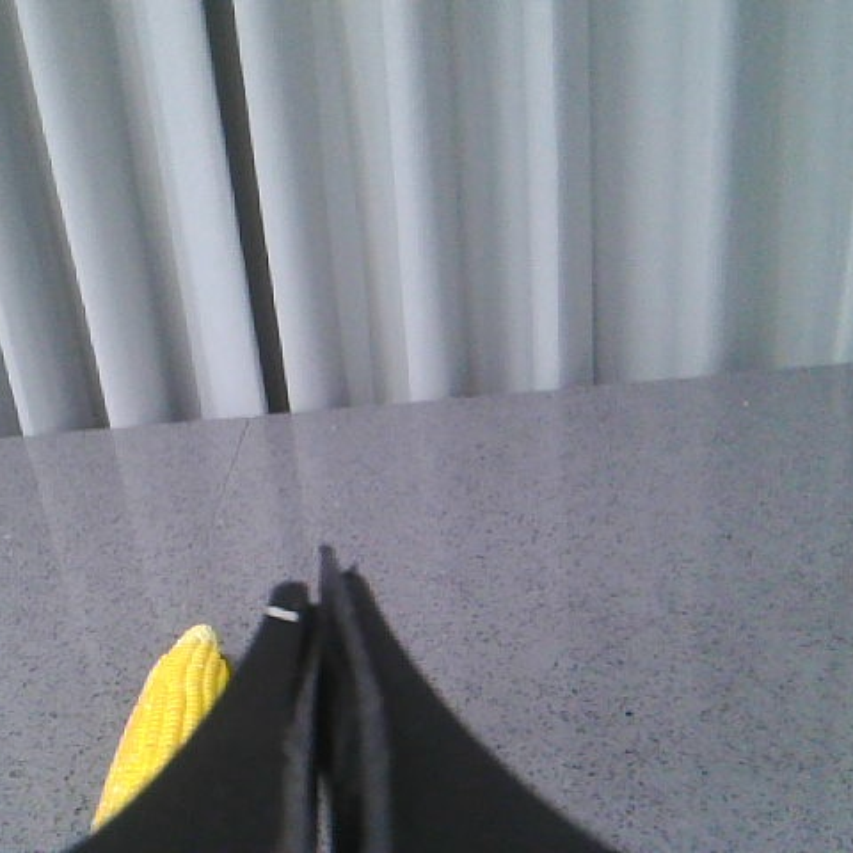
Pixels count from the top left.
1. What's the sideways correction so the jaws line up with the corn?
It comes to 2.6 inches left.
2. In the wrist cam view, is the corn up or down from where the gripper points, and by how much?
I'd say 7.4 inches down.
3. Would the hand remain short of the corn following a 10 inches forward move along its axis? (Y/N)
N
